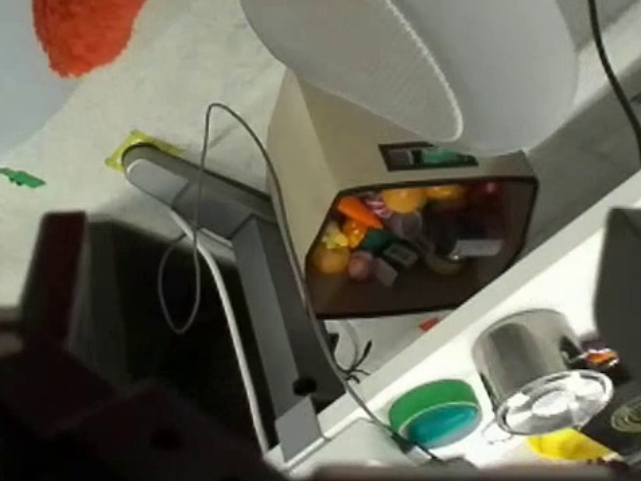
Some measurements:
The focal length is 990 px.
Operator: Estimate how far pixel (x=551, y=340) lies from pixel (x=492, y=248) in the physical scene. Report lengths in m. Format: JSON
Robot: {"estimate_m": 0.561}
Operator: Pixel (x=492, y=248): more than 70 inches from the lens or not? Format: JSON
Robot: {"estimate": false}
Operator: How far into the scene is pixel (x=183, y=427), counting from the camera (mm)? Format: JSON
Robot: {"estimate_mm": 96}
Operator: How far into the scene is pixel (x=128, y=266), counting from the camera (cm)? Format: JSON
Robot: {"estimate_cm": 153.1}
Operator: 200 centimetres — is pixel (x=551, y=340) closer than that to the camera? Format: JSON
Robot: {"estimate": true}
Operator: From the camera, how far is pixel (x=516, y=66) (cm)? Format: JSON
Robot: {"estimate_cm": 30.8}
